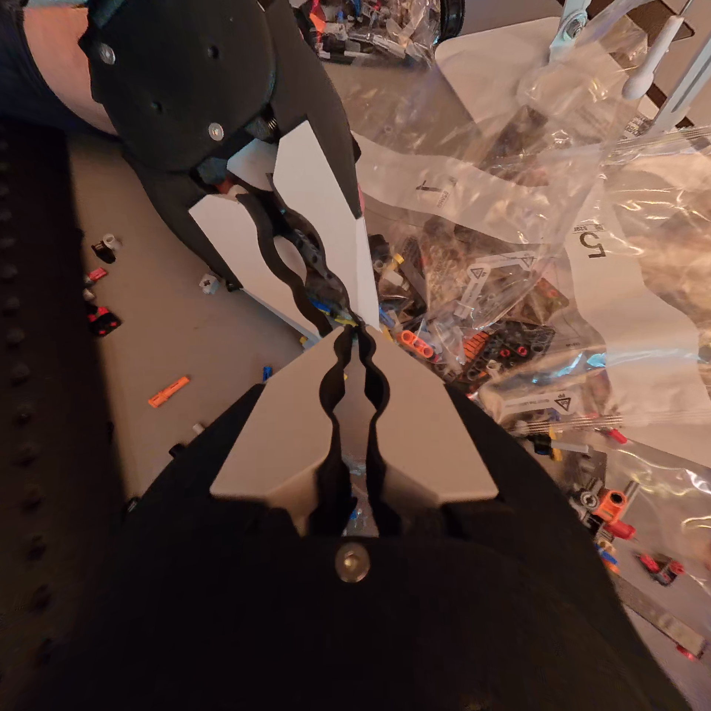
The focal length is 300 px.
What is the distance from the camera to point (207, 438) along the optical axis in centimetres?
7.6

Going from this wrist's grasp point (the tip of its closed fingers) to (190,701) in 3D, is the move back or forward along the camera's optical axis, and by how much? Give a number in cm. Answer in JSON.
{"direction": "back", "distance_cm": 11.6}

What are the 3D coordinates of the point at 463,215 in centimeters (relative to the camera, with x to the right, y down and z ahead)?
(7.1, -9.2, 19.6)

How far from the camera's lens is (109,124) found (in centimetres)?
18.7

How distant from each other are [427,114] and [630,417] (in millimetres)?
276

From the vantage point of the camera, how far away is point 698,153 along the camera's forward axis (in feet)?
0.637

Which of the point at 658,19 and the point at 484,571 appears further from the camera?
the point at 658,19

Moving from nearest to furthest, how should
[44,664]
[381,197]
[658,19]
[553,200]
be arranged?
1. [44,664]
2. [553,200]
3. [381,197]
4. [658,19]

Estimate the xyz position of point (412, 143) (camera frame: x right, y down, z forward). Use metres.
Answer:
(0.047, -0.175, 0.247)

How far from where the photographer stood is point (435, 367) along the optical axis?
19.3 centimetres

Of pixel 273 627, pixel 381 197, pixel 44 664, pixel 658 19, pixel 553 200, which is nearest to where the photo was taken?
pixel 273 627

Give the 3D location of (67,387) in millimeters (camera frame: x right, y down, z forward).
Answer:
(-160, 18, 165)

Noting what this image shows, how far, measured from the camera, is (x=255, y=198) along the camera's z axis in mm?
145

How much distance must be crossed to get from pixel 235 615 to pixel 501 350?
183 mm

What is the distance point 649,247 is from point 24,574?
396mm

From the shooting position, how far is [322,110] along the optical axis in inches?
4.46

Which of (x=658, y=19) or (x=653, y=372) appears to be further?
(x=658, y=19)

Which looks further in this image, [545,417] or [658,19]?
[658,19]

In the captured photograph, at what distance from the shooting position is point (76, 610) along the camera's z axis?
5.26 inches

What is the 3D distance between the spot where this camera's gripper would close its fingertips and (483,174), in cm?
13.8

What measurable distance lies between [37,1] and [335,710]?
0.560 ft

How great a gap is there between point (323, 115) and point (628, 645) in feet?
0.528

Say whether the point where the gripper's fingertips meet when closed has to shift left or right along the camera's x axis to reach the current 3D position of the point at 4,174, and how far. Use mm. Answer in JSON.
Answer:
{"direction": "left", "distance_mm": 235}

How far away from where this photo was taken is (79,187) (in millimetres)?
228

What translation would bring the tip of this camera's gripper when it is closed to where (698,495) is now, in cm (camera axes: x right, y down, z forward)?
(19.4, 9.4, 1.6)

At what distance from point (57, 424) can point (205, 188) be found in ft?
0.473

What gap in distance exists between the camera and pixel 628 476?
0.176 meters
